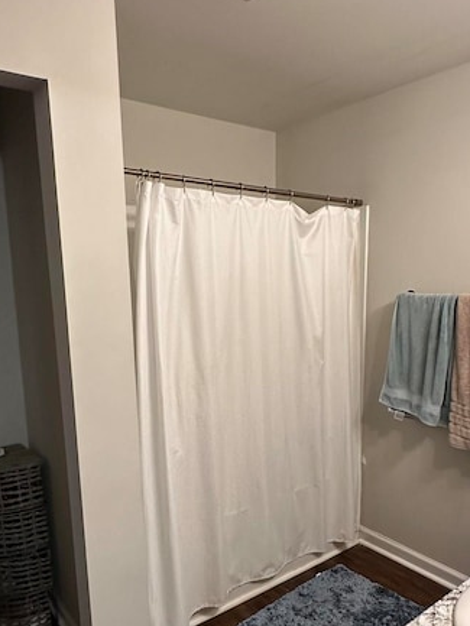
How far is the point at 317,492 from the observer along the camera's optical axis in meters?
2.41

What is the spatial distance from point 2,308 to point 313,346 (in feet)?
4.96

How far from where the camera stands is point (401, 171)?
7.84ft

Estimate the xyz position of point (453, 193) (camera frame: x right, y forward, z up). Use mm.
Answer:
(989, 2179, 522)

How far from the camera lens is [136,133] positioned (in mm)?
2587

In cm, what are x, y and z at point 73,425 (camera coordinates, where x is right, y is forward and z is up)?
(-49, 144, -36)

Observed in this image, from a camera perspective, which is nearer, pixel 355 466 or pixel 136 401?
pixel 136 401

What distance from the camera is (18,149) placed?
6.56 feet

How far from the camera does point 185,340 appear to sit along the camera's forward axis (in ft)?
6.50

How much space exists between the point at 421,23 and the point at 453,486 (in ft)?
6.39

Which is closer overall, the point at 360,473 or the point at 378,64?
the point at 378,64

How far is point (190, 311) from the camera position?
200 cm

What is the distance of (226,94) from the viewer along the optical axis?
8.09ft

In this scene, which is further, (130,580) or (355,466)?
(355,466)

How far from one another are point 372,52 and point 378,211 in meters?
0.73

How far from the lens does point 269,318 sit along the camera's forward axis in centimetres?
224

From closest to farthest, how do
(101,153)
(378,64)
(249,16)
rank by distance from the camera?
(101,153)
(249,16)
(378,64)

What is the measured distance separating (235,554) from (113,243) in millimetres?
1527

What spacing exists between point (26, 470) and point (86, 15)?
5.39 feet

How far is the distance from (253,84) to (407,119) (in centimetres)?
74

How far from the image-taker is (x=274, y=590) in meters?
2.22

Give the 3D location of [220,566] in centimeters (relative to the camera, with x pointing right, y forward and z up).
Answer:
(-6, 204, -116)

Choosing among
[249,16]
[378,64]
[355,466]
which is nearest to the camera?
[249,16]
